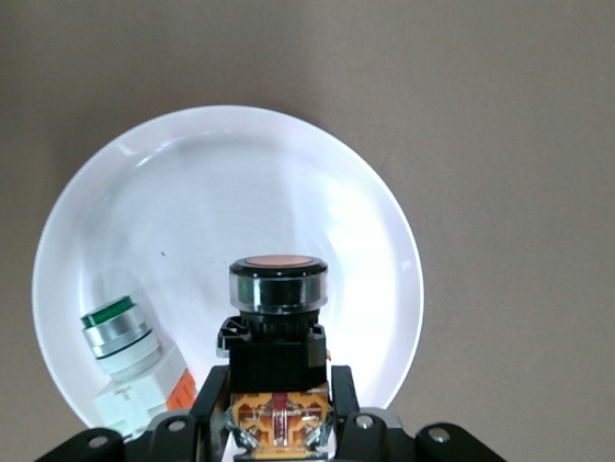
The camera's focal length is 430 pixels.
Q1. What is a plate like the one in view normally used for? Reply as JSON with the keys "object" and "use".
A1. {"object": "plate", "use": "serving food"}

Q2. How far from the camera would you say the orange switch located at (275, 331) is? Roughly is fine. Write numbers in words.
A2. fourteen centimetres

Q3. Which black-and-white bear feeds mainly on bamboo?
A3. The giant panda

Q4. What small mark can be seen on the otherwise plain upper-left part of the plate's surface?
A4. A tiny dark speck

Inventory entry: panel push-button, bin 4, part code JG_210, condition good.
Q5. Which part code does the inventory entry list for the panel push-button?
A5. JG_210

Q6. From point (519, 363), how far is the green-capped switch located at (123, 355)? Roughly is fine. Write numbers in words.
A6. twenty centimetres

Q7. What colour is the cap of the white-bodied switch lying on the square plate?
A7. The plate is actually round, and the white-bodied switch on it has a green cap.

